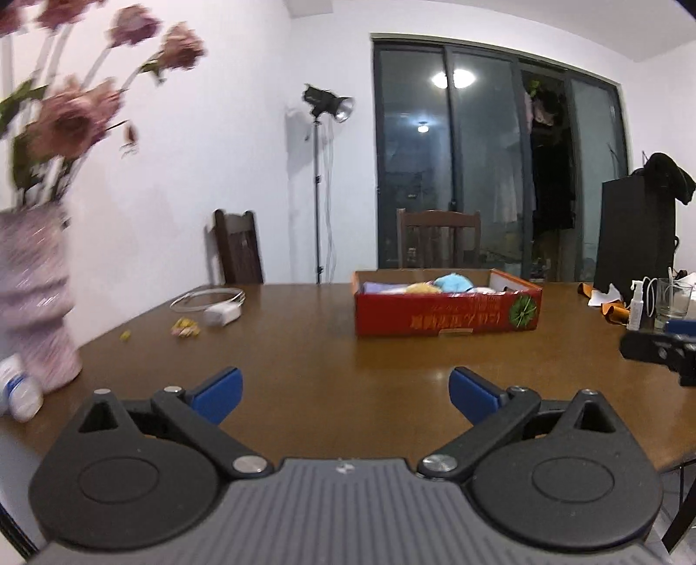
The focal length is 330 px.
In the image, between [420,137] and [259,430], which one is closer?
[259,430]

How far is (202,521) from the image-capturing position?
0.135 feet

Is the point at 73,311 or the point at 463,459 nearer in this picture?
the point at 463,459

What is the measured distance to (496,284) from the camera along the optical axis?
675mm

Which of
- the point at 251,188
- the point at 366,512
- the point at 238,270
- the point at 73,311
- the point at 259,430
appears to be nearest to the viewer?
the point at 366,512

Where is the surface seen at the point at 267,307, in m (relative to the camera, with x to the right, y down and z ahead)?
(-0.175, 0.033, 0.702)

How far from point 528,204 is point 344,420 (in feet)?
7.97

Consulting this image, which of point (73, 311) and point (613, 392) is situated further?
point (73, 311)

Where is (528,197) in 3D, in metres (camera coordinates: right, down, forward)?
(1.369, -0.717, 2.126)

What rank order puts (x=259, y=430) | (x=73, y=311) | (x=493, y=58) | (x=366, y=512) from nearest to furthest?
(x=366, y=512) < (x=259, y=430) < (x=73, y=311) < (x=493, y=58)

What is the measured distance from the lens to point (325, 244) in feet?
7.11

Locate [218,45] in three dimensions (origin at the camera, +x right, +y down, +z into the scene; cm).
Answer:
(-47.5, -91.0, 87.5)

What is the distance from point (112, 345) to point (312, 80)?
2.17 meters

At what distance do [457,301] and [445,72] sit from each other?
232.5cm

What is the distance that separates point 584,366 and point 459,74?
2444 mm

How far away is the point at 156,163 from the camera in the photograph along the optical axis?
2.199 feet

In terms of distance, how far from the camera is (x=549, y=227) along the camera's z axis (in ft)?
8.64

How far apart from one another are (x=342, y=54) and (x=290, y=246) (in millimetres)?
1467

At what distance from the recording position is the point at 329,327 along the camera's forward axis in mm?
560

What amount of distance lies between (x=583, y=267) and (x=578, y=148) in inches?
40.04

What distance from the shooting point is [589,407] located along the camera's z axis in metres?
0.07

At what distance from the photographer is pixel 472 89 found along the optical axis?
6.563ft

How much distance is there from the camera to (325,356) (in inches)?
17.51
